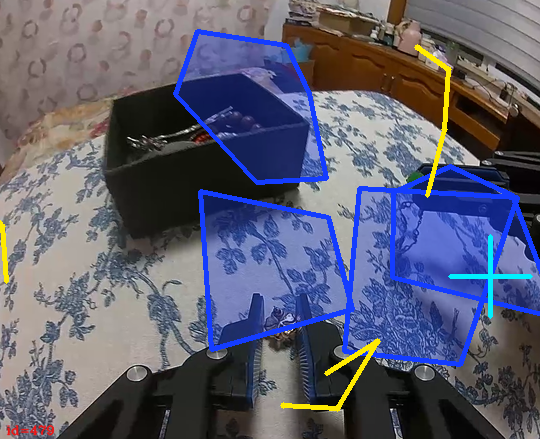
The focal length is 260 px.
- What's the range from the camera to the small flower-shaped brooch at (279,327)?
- 0.122 m
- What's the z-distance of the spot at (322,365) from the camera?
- 0.072 m
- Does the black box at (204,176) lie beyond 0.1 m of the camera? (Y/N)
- Y
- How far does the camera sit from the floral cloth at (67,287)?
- 0.129 m
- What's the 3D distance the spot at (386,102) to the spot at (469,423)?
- 0.435 m
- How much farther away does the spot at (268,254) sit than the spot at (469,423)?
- 0.122 m
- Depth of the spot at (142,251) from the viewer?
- 0.154 m
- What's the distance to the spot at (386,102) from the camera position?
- 0.369 m
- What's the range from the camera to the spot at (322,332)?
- 0.087 m
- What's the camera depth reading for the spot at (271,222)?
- 0.177 m
